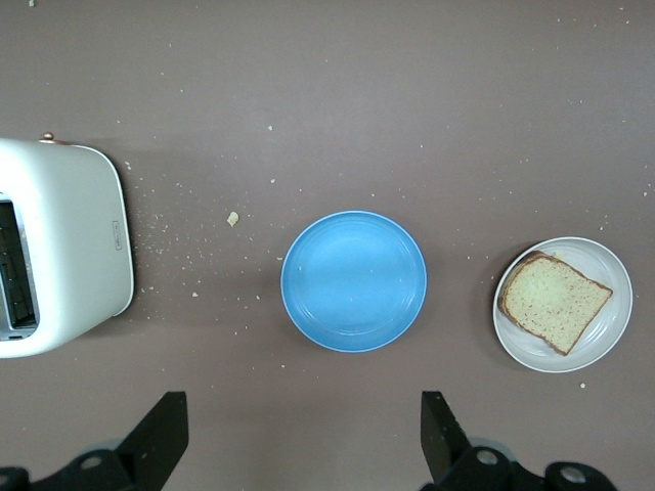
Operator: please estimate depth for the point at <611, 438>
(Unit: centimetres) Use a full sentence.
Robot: From where the picture was taken, the point at <611, 438> is about 61.2 cm away.
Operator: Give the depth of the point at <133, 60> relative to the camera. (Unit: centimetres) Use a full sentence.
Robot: The point at <133, 60> sits 50.8 cm from the camera.
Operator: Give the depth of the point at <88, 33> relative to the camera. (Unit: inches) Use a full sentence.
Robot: The z-distance from the camera to the point at <88, 33> is 19.7 in.
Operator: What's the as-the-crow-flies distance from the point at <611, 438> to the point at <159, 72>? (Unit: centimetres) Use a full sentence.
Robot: Between the point at <611, 438> and the point at <159, 72>, the distance is 84.8 cm.
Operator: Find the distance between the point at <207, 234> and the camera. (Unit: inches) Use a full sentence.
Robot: The camera is separated from the point at <207, 234> by 21.5 in.
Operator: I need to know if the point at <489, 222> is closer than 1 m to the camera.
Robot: Yes.
